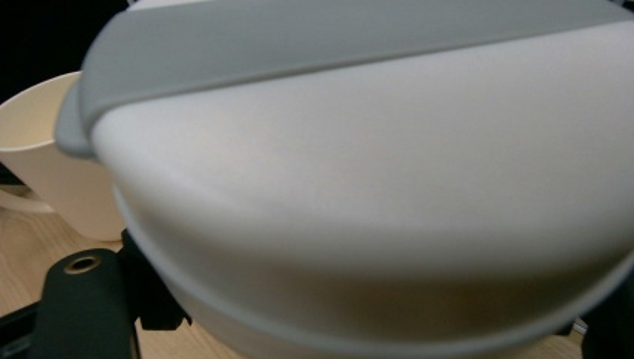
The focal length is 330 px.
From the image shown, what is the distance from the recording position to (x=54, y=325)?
5.5 cm

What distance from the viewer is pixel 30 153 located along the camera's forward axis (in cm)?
16.9

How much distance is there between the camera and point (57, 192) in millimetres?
192

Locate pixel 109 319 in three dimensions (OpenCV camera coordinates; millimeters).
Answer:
(-36, 25, 57)

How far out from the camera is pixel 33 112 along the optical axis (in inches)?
8.46

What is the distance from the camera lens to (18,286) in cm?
21.5

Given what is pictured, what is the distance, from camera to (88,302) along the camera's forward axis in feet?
0.197

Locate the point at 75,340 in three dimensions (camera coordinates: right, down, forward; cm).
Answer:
(-3.9, 2.6, 5.2)

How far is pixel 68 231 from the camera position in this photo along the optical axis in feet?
0.795

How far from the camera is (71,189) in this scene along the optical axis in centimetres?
19.1

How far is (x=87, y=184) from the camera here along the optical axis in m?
0.192
